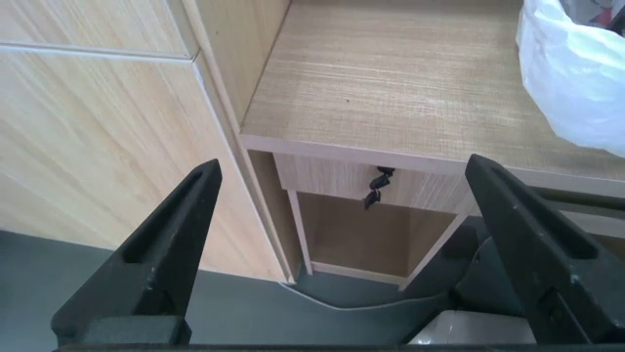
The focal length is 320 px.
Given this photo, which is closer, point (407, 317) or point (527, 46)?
point (527, 46)

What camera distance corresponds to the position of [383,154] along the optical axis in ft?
1.139

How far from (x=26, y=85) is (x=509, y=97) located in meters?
0.528

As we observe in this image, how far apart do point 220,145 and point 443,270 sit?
2.725 feet

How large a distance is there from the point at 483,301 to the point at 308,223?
1.907ft

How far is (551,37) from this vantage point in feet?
0.928

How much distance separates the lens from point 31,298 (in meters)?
1.020

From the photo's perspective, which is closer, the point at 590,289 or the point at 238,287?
the point at 590,289

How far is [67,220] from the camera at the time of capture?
0.766 meters

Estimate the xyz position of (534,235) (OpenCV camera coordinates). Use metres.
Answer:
(0.062, 0.015, 0.090)

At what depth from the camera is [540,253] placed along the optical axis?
8.7cm

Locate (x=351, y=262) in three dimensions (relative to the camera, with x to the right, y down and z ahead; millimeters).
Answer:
(111, 212, 868)

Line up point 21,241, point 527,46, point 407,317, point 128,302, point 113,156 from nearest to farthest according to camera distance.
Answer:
point 128,302
point 527,46
point 113,156
point 407,317
point 21,241

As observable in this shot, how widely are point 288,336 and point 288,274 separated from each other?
184 mm

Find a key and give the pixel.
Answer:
(376, 186)

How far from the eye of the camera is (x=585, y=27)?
25.9cm

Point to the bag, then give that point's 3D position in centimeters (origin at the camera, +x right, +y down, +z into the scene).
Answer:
[576,73], at (22.3, -9.1, 27.1)

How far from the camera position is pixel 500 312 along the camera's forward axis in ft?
2.955

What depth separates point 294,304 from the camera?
3.076ft
